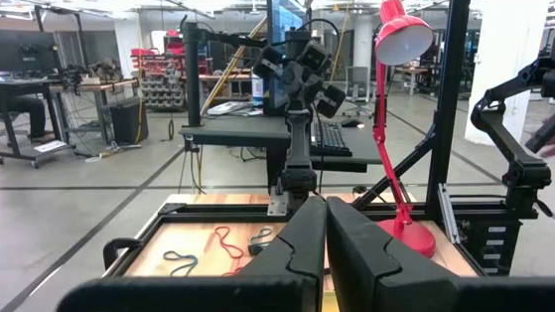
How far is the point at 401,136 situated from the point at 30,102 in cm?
441.2

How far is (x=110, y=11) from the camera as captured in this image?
4717 millimetres

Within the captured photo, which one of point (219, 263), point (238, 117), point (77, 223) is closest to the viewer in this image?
point (219, 263)

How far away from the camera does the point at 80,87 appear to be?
432.6 cm

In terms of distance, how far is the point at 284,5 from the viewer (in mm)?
1201

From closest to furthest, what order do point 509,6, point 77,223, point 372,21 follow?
point 77,223 → point 509,6 → point 372,21

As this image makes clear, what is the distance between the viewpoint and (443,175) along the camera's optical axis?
0.78 metres

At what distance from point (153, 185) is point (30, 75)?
2032 millimetres

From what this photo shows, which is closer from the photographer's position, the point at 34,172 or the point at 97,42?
the point at 34,172

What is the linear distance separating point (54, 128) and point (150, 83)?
1.48 meters

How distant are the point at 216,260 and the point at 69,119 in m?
4.46

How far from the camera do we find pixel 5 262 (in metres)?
2.13

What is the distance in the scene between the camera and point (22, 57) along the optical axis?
3570mm

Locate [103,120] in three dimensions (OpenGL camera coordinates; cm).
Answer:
(-232.0, 47.2, -440.8)

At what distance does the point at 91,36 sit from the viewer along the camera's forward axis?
4.86 m

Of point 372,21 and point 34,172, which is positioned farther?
point 372,21

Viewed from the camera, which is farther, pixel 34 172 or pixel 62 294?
pixel 34 172

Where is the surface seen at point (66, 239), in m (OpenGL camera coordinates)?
(-1.495, -0.594, -2.345)

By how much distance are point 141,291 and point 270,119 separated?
1.36 meters

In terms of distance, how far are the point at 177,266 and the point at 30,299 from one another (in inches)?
66.99

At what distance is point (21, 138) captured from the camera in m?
4.20

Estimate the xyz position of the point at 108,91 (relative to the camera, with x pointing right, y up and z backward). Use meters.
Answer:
(-2.393, 0.911, -4.674)

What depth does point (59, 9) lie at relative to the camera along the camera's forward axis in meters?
4.58
